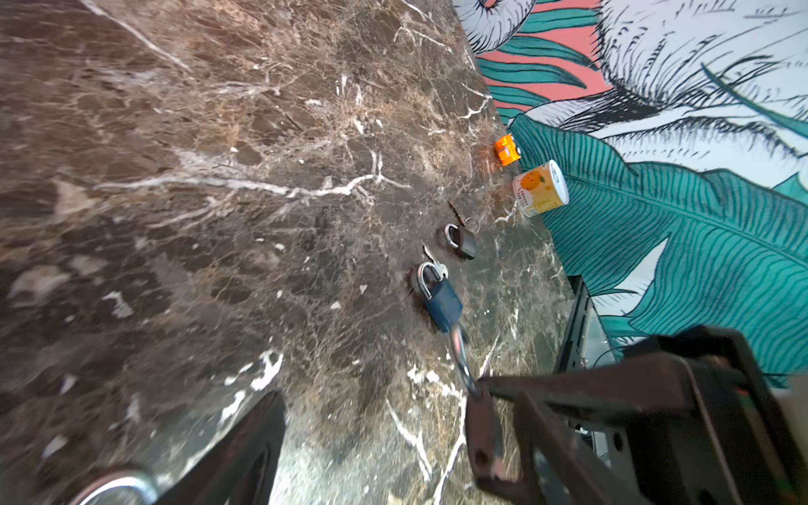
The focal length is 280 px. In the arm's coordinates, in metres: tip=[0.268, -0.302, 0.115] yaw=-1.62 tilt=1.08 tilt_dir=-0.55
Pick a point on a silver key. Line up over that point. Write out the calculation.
Silver key: at (442, 269)
Going straight down, the gripper lands at: (274, 397)
Gap right in the picture ≈ 0.155 m
Gap up in the picture ≈ 0.107 m
Picture right, in the arm's axes = (cos(yaw), sin(yaw)) = (cos(-1.62), sin(-1.62)) = (-0.049, -0.999)
Picture up, in the arm's axes = (-sin(yaw), cos(yaw)) = (0.999, -0.049)
Move = gap right · picture right + gap up · picture up = 0.155 · (-0.049, -0.999) + 0.107 · (0.999, -0.049) = (0.099, -0.160) m
Target = tip + move = (0.268, -0.302) + (0.099, -0.160) = (0.367, -0.462) m
Length of the move = √(0.099² + (-0.160)²) = 0.188 m
Lined up already (within 0.02 m)? 0.188 ≥ 0.02, so no
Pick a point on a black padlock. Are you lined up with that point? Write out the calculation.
Black padlock: at (461, 239)
Going straight down, the gripper lands at: (274, 397)
Gap right in the picture ≈ 0.180 m
Gap up in the picture ≈ 0.142 m
Picture right, in the arm's axes = (cos(yaw), sin(yaw)) = (cos(-1.62), sin(-1.62)) = (-0.049, -0.999)
Picture up, in the arm's axes = (-sin(yaw), cos(yaw)) = (0.999, -0.049)
Move = gap right · picture right + gap up · picture up = 0.180 · (-0.049, -0.999) + 0.142 · (0.999, -0.049) = (0.133, -0.187) m
Target = tip + move = (0.268, -0.302) + (0.133, -0.187) = (0.401, -0.489) m
Length of the move = √(0.133² + (-0.187)²) = 0.229 m
Lined up (within 0.02 m)? 0.229 ≥ 0.02, so no
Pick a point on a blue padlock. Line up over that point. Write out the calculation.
Blue padlock: at (442, 302)
Going straight down, the gripper lands at: (274, 397)
Gap right in the picture ≈ 0.137 m
Gap up in the picture ≈ 0.069 m
Picture right, in the arm's axes = (cos(yaw), sin(yaw)) = (cos(-1.62), sin(-1.62)) = (-0.049, -0.999)
Picture up, in the arm's axes = (-sin(yaw), cos(yaw)) = (0.999, -0.049)
Move = gap right · picture right + gap up · picture up = 0.137 · (-0.049, -0.999) + 0.069 · (0.999, -0.049) = (0.062, -0.140) m
Target = tip + move = (0.268, -0.302) + (0.062, -0.140) = (0.330, -0.442) m
Length of the move = √(0.062² + (-0.140)²) = 0.153 m
Lined up already (within 0.02 m)? 0.153 ≥ 0.02, so no
